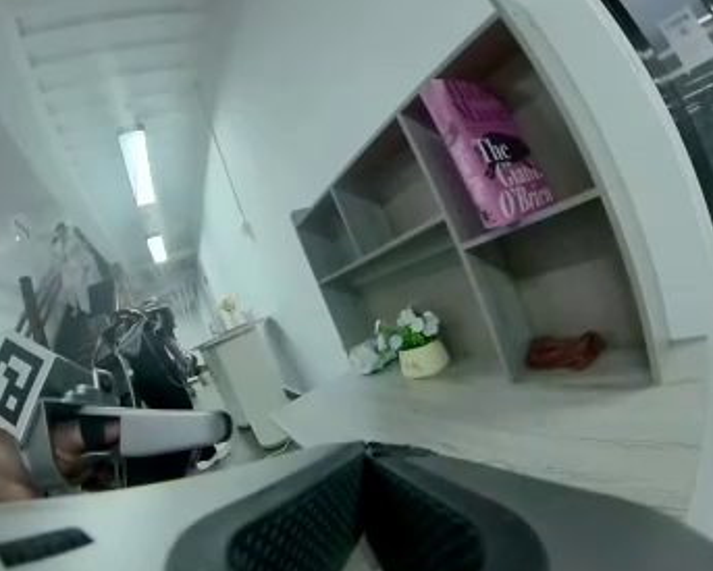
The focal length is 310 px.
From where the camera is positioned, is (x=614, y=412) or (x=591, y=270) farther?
(x=591, y=270)

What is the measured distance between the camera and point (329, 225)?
109.4 centimetres

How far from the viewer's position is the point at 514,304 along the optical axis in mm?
590

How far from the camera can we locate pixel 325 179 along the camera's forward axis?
1.089 m

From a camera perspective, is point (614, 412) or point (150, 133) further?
point (150, 133)

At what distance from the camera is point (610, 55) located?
1.080 ft

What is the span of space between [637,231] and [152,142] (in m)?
3.127

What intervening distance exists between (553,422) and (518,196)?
0.339 m

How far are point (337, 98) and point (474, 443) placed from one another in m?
0.960

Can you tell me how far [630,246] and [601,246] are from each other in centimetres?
15.3

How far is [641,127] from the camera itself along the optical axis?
0.338 m

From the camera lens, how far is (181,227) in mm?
3532

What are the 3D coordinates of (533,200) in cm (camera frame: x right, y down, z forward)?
(28.2, -13.7, 45.1)

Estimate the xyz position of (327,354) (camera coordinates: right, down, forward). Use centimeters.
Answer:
(-15.3, 36.0, 161.6)

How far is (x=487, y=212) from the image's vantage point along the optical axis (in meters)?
0.423

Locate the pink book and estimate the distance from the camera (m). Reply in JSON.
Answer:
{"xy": [485, 156], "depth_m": 0.427}

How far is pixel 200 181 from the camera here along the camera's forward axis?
2.951m

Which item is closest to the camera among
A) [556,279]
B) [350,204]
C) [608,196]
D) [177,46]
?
[608,196]
